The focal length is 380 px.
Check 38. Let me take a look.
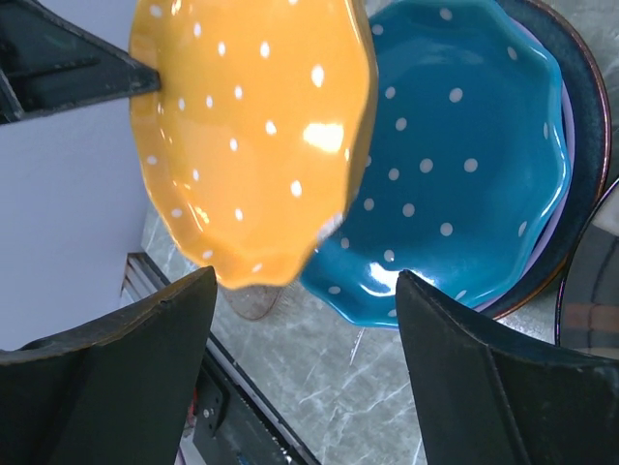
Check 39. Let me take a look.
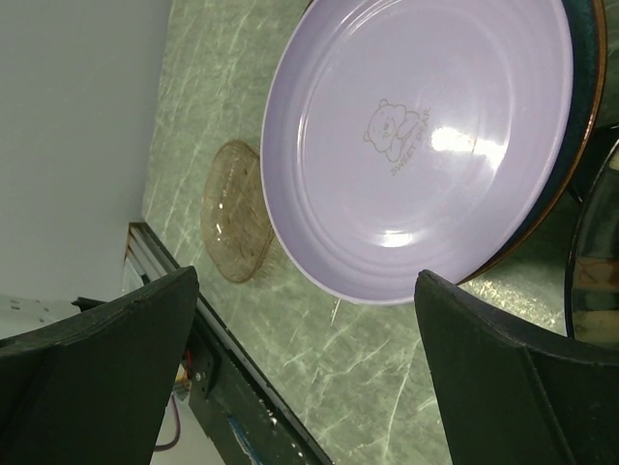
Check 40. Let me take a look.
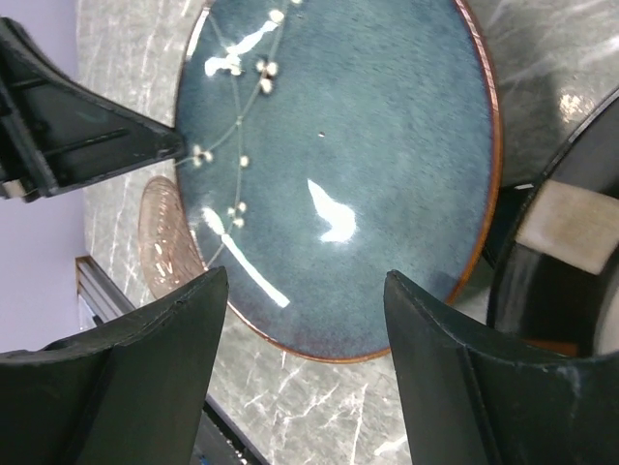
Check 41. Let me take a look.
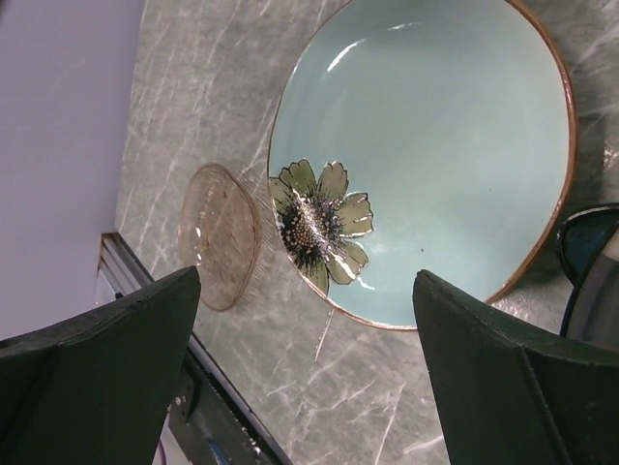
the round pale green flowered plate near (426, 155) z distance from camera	218 millimetres
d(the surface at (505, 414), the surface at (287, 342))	287 millimetres
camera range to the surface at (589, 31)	183 millimetres
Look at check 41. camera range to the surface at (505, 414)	74 millimetres
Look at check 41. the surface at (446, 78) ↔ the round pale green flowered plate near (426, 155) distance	42 millimetres
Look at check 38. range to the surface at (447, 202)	214 millimetres
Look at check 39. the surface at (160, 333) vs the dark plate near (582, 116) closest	the surface at (160, 333)
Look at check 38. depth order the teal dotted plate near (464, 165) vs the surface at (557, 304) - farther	the teal dotted plate near (464, 165)
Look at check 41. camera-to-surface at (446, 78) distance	200 millimetres
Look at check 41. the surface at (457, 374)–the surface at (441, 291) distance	25 millimetres
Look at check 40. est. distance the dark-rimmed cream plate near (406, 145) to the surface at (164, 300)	117 millimetres
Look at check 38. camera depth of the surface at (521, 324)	239 millimetres
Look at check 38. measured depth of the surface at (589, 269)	165 millimetres
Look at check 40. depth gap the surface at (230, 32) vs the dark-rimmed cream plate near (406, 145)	53 millimetres
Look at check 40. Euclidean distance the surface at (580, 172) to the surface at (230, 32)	194 millimetres
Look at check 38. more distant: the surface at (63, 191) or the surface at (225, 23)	the surface at (63, 191)
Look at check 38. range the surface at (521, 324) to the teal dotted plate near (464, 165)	111 millimetres
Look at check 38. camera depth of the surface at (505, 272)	179 millimetres
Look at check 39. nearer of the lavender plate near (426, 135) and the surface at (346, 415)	the lavender plate near (426, 135)
